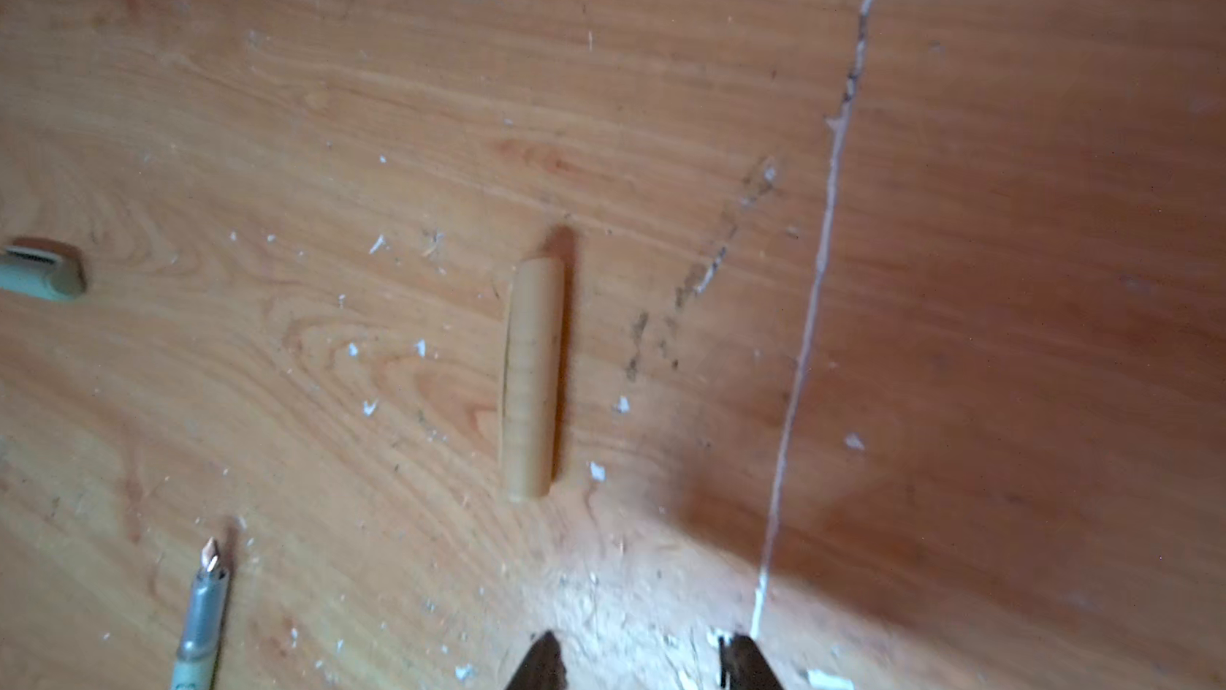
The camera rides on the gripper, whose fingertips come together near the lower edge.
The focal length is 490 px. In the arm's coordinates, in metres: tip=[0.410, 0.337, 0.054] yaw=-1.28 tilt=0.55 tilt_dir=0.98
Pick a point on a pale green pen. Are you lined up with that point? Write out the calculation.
Pale green pen: pixel (193, 669)
Spot straight below the gripper: (683, 590)
Error right in the picture ≈ -0.183 m
Error up in the picture ≈ -0.052 m
Picture right, in the arm's axes = (cos(yaw), sin(yaw)) = (cos(-1.28), sin(-1.28)) = (0.287, -0.958)
Picture up, in the arm's axes = (-sin(yaw), cos(yaw)) = (0.958, 0.287)
Move = error right * picture right + error up * picture up = -0.183 * (0.287, -0.958) + (-0.052) * (0.958, 0.287) = (-0.102, 0.160) m
New position = tip + move = (0.410, 0.337) + (-0.102, 0.160) = (0.308, 0.497) m
Length of the move = sqrt((-0.102)^2 + 0.160^2) = 0.190 m
Lined up (within 0.02 m)? 0.190 >= 0.02, so no
